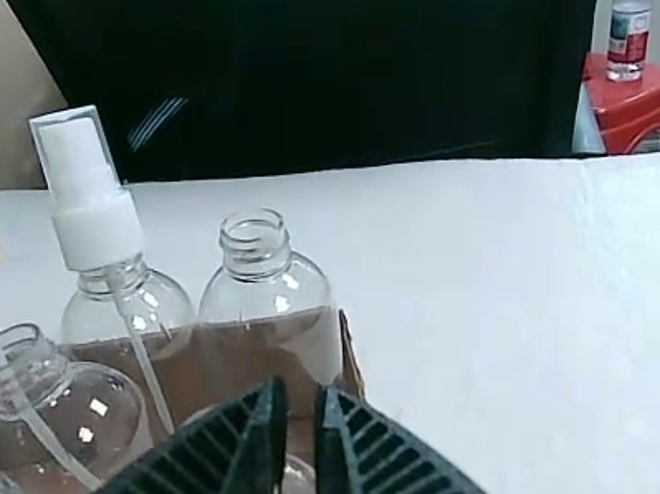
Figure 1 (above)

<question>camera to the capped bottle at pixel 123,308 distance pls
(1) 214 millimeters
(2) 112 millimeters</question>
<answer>(1) 214 millimeters</answer>
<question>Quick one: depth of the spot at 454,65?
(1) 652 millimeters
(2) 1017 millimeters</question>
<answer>(1) 652 millimeters</answer>
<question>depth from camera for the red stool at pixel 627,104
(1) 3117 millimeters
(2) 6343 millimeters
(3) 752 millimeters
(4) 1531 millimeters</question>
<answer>(4) 1531 millimeters</answer>
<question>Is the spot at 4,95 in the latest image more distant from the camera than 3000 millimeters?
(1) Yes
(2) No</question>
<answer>(2) No</answer>
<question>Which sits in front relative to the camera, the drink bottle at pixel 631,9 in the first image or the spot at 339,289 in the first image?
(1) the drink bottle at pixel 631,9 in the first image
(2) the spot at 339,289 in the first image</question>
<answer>(2) the spot at 339,289 in the first image</answer>
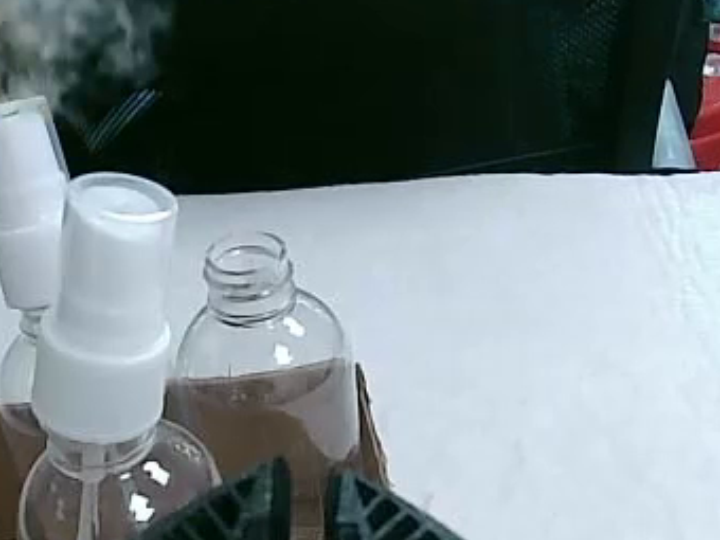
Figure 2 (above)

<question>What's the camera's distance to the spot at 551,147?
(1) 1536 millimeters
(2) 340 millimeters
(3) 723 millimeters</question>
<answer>(3) 723 millimeters</answer>
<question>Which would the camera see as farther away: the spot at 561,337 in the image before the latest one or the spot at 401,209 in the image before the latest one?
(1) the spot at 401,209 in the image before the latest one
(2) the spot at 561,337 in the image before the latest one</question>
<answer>(1) the spot at 401,209 in the image before the latest one</answer>
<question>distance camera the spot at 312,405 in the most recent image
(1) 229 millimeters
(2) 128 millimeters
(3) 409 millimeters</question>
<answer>(1) 229 millimeters</answer>
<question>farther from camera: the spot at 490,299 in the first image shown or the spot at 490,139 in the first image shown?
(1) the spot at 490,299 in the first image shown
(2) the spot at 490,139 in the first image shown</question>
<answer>(2) the spot at 490,139 in the first image shown</answer>
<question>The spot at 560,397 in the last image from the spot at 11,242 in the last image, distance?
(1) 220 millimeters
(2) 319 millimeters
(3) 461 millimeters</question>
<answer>(1) 220 millimeters</answer>
